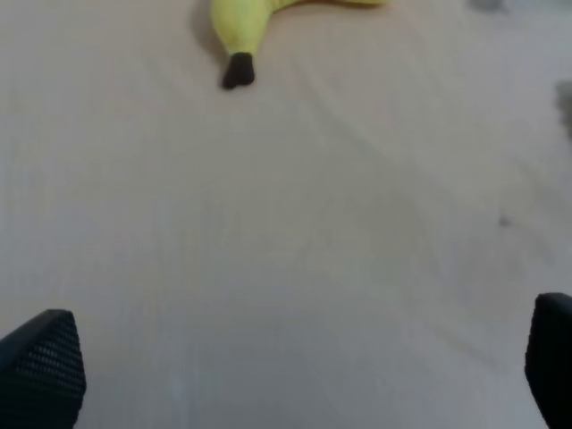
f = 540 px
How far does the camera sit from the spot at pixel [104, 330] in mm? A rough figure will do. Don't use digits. three hundred fifty-four millimetres
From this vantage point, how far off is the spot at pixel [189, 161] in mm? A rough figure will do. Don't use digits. four hundred seventeen millimetres
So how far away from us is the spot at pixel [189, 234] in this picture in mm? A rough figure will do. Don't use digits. three hundred eighty-eight millimetres
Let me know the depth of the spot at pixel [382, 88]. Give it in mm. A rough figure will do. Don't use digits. four hundred fifty-five millimetres
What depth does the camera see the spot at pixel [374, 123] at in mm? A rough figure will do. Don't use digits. four hundred thirty-eight millimetres
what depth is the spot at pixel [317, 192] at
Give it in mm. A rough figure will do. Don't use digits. four hundred seven millimetres
